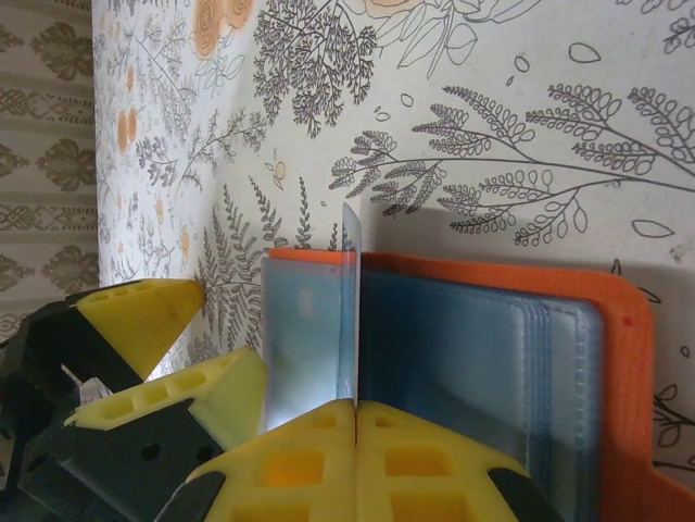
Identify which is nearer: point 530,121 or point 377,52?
point 530,121

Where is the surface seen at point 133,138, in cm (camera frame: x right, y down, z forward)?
(-18.9, -10.5, 36.4)

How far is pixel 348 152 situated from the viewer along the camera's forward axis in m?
0.14

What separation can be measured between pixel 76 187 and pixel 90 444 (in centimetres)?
55.6

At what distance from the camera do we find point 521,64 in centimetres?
9.3

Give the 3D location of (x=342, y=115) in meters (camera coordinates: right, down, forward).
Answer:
(-0.003, -0.049, 0.143)

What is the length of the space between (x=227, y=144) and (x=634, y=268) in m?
0.19

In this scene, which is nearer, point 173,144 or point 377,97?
point 377,97

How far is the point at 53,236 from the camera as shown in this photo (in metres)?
0.56

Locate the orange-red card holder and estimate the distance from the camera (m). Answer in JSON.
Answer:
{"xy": [621, 360], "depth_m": 0.076}

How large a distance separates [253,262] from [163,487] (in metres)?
0.10

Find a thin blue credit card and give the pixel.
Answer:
(350, 295)

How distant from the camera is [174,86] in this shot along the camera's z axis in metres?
0.27

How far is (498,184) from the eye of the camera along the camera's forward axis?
0.10m

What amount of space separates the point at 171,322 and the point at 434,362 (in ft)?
0.61

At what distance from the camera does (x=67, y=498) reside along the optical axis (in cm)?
12.3

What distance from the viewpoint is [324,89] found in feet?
0.49

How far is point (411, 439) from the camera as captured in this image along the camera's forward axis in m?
0.07

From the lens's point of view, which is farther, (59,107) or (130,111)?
(59,107)
